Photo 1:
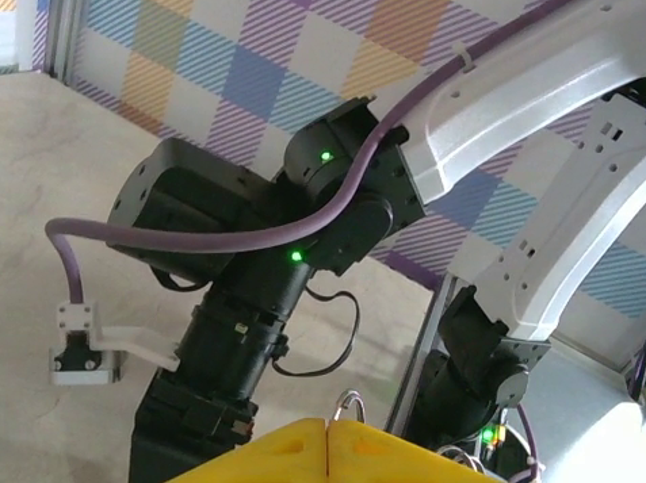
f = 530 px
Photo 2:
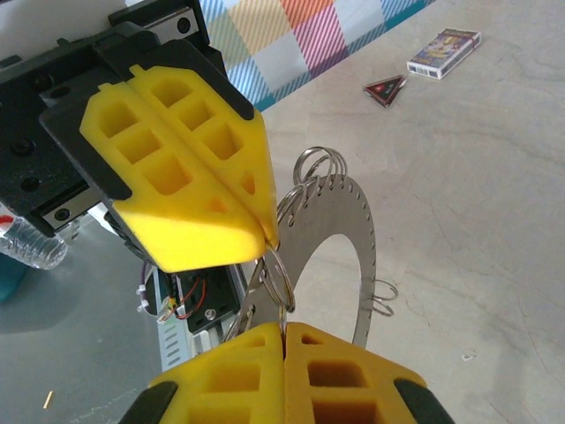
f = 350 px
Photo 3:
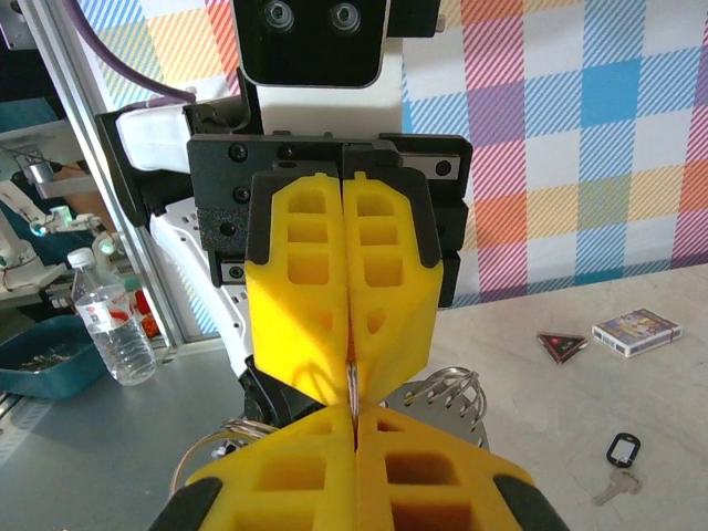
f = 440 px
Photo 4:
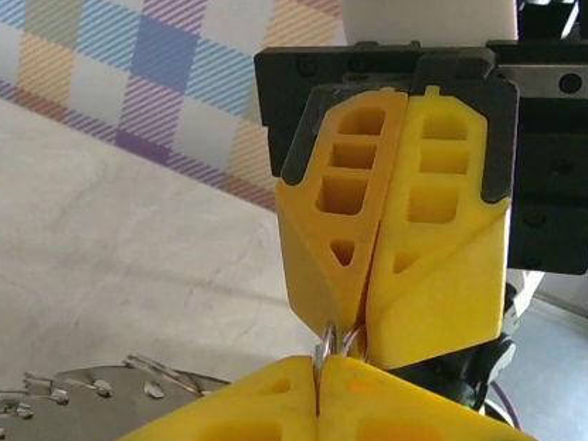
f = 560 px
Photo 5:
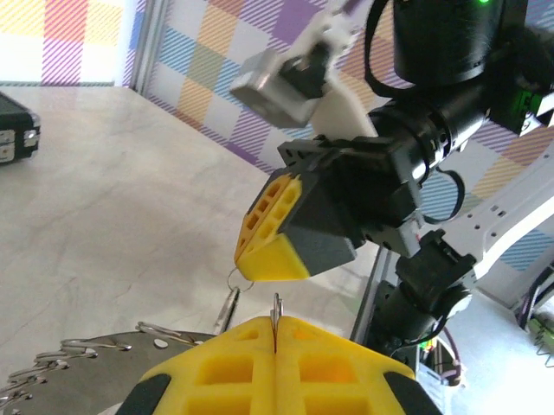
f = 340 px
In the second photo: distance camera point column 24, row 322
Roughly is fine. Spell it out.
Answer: fifty-eight centimetres
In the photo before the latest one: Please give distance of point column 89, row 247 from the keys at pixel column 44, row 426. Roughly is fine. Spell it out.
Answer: forty-five centimetres
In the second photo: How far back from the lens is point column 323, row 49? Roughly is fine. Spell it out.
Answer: sixty-seven centimetres
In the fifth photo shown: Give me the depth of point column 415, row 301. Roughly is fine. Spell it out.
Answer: forty-two centimetres
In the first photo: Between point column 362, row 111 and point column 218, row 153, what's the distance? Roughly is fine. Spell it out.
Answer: sixty-two centimetres
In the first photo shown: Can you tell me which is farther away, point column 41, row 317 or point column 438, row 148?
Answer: point column 41, row 317
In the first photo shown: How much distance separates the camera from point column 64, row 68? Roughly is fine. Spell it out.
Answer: ninety centimetres
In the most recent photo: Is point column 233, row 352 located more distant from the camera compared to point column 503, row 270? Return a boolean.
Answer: false
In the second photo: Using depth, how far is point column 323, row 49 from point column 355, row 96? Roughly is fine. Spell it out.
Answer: eighteen centimetres
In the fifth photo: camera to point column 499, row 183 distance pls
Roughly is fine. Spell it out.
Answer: sixty-five centimetres
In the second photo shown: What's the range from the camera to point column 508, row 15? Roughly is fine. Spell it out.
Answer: fifty-two centimetres
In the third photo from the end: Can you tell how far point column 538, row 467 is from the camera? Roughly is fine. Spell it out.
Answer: forty-four centimetres
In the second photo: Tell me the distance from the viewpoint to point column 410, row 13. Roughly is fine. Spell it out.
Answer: sixty-nine centimetres
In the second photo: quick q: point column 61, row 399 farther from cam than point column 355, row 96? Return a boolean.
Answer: false
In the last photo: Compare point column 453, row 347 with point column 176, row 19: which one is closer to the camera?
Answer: point column 453, row 347
